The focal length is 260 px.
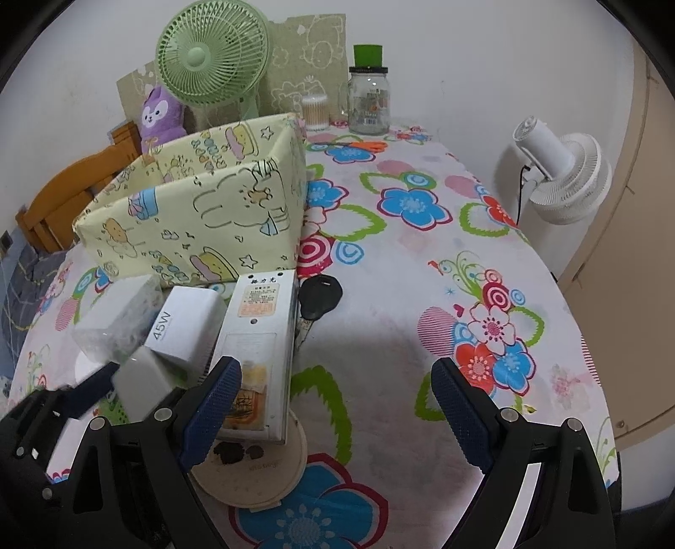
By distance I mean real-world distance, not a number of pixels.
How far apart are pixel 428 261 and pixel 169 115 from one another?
603 millimetres

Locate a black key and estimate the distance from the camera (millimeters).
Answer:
[319,296], 188 millimeters

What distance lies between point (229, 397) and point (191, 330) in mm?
75

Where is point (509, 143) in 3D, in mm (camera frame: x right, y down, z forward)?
(504, -422, 536)

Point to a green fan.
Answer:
(213, 53)

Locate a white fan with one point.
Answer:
(561,178)

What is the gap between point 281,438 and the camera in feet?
0.347

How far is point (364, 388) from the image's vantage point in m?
0.147

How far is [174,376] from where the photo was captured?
5.45 inches

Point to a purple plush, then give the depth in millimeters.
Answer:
[160,116], 383 millimeters

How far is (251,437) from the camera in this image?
103mm

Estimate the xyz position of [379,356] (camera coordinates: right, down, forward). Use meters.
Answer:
(0.028, 0.042, 0.160)

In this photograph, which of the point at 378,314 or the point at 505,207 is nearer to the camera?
the point at 378,314

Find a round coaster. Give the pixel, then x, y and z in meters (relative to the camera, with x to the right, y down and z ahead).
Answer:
[253,469], at (-0.043, 0.096, 0.109)

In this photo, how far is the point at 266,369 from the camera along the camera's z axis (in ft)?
0.417

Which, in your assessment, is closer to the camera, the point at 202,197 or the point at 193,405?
the point at 193,405

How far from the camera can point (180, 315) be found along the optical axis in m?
0.157

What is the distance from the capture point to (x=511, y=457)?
0.153ft

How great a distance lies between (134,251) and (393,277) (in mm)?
219

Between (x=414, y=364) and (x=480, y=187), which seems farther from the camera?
(x=480, y=187)

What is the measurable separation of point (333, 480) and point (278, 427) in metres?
0.047

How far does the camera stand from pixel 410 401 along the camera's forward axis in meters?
0.139

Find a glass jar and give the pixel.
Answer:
[368, 99]
